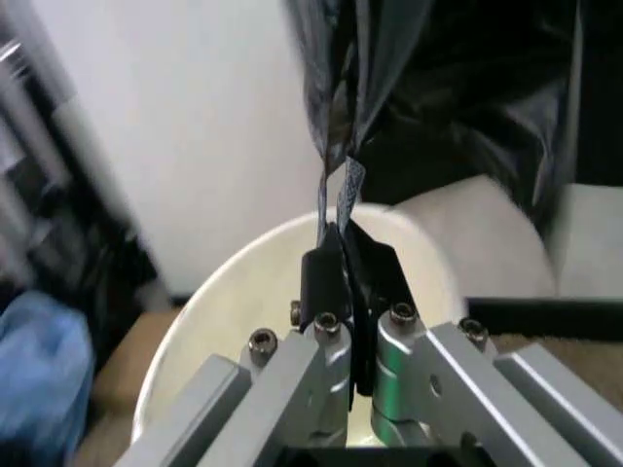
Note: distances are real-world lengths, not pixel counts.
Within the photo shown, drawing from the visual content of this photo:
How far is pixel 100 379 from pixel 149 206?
0.999 ft

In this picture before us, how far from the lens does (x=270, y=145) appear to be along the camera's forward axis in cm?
53.9

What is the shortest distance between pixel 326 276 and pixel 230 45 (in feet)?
1.521

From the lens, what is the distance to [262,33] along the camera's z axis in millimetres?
460

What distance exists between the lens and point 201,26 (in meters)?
0.495

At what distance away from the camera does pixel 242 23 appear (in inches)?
18.35

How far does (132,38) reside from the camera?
56.0 centimetres

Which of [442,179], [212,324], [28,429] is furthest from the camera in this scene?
[28,429]

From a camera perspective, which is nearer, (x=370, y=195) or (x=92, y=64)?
(x=370, y=195)

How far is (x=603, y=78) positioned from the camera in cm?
29.2

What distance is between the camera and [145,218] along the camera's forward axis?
775 mm

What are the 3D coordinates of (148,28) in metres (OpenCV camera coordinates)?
(-0.275, -0.267, 0.538)

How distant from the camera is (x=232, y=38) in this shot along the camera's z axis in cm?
48.3

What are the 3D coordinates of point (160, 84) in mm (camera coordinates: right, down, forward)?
(-273, -210, 578)

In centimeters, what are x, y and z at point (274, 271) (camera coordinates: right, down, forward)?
(-3.8, 3.0, 35.3)

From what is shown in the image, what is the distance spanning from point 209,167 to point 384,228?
419 millimetres

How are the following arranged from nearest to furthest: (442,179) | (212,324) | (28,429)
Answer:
(212,324) < (442,179) < (28,429)

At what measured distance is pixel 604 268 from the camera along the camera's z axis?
410 millimetres

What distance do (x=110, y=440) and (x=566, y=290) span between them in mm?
834

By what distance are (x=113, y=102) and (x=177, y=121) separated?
169 mm

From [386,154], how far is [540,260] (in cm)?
24.8

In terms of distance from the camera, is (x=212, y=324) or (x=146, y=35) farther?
(x=146, y=35)

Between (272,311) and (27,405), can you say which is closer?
(272,311)
